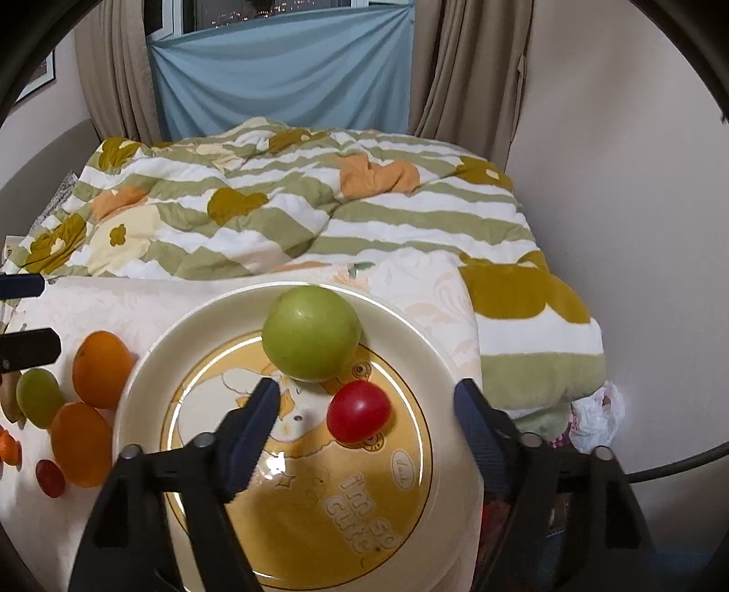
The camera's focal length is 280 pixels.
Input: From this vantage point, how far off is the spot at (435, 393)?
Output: Close to 14.3 centimetres.
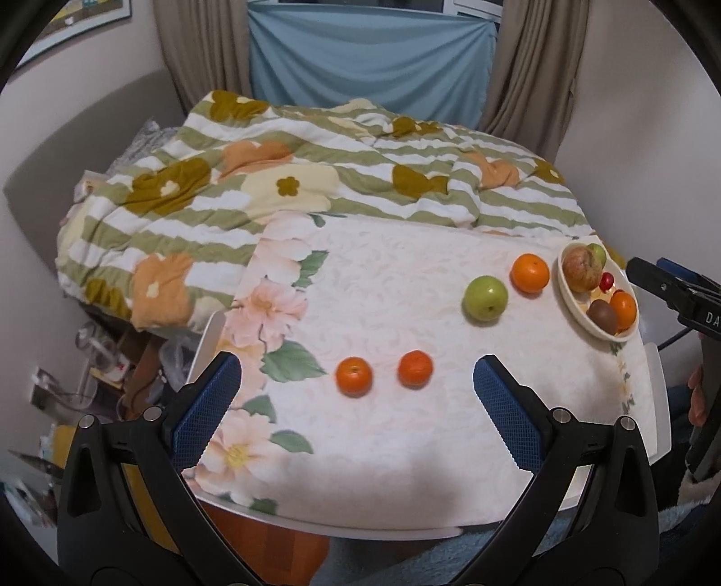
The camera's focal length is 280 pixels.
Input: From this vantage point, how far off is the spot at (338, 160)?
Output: Close to 83.8 centimetres.
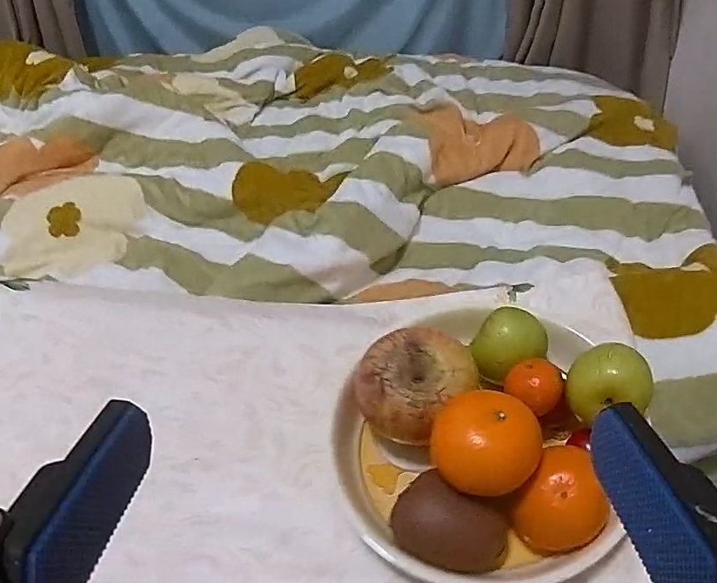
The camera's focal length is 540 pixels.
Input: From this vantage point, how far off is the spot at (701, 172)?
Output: Close to 99.4 centimetres.
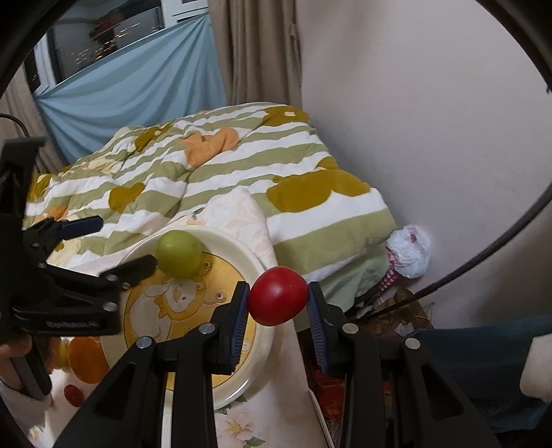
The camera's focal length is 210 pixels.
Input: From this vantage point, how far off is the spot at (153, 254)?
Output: Close to 22.7 centimetres.
